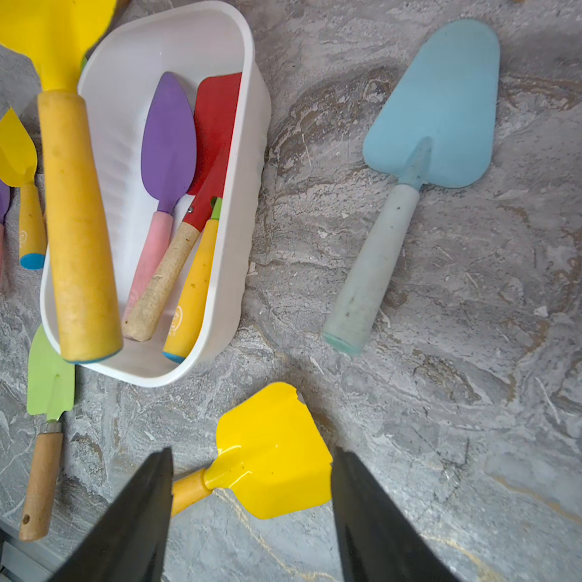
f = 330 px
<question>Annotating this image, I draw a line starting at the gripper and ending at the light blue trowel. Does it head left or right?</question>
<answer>right</answer>
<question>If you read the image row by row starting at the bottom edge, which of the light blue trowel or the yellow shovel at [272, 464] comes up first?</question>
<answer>the yellow shovel</answer>
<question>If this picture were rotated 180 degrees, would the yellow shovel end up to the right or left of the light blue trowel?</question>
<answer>right</answer>
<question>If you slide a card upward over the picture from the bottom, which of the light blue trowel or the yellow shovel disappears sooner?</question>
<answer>the yellow shovel</answer>
